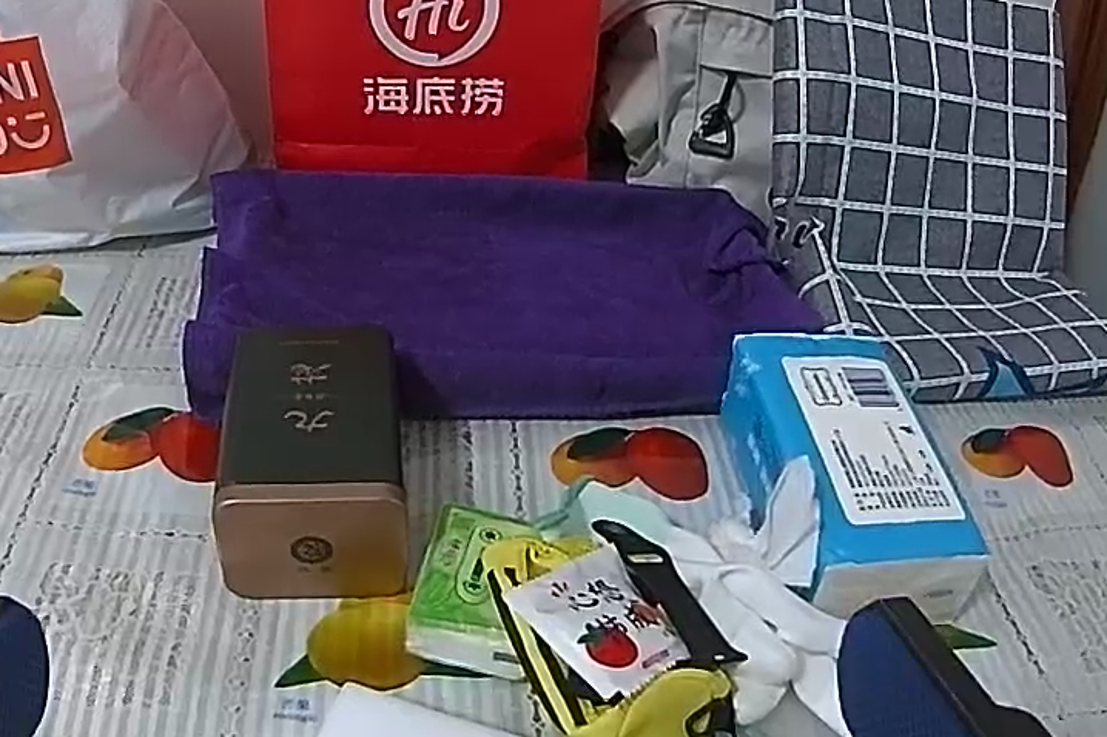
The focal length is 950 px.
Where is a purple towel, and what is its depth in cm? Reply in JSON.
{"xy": [524, 296], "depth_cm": 59.3}
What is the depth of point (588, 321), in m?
0.574
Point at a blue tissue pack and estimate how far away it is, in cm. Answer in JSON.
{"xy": [825, 401], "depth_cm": 43.6}
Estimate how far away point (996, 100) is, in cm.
60.6
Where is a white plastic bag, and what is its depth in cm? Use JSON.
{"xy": [54, 108], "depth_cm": 53.1}
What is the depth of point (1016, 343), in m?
0.538
